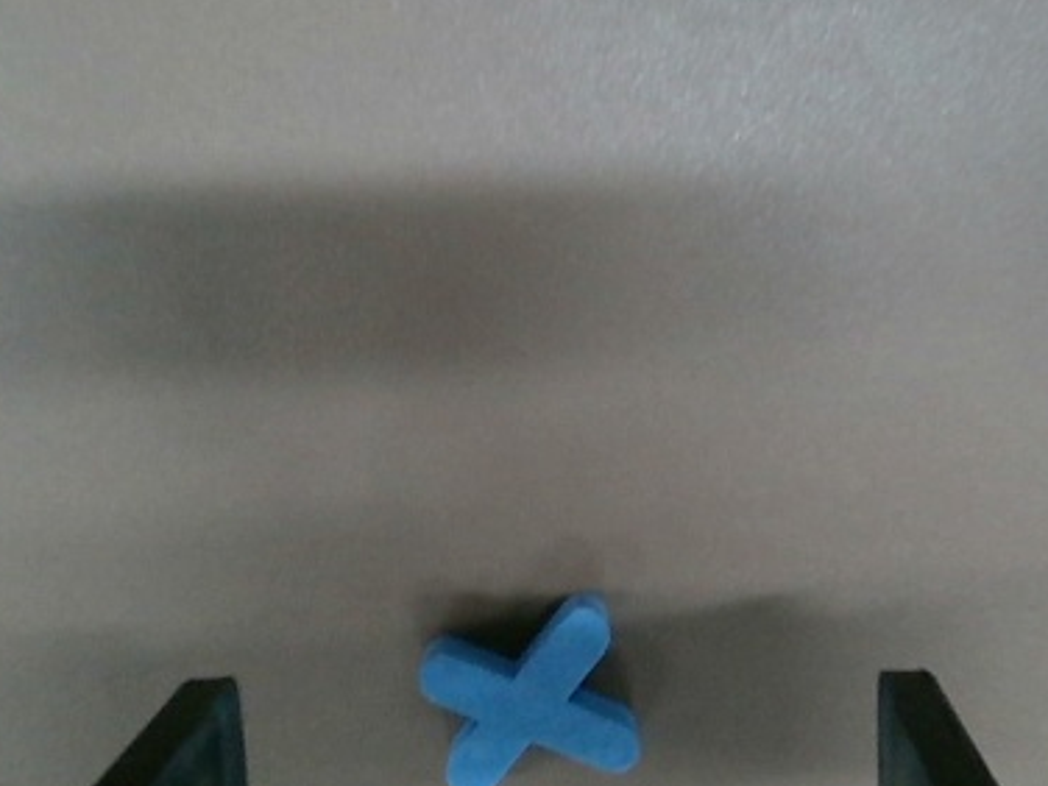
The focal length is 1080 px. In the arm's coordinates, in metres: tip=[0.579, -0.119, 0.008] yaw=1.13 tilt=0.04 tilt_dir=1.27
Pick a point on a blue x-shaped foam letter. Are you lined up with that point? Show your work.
Blue x-shaped foam letter: pixel (528, 698)
Where the gripper would land: (562, 662)
Offset right in the image ≈ -0.006 m
Offset up in the image ≈ -0.006 m
Image right, in the arm's axes = (cos(yaw), sin(yaw)) = (cos(1.13), sin(1.13)) = (0.427, 0.904)
Image up, in the arm's axes = (-sin(yaw), cos(yaw)) = (-0.904, 0.427)
Move = offset right * image right + offset up * image up = -0.006 * (0.427, 0.904) + (-0.006) * (-0.904, 0.427) = (0.003, -0.008) m
Target = tip + move = (0.579, -0.119) + (0.003, -0.008) = (0.582, -0.127) m
Distance to move = sqrt(0.003^2 + (-0.008)^2) = 0.009 m
Lined up (within 0.02 m)? 0.009 < 0.02, so yes
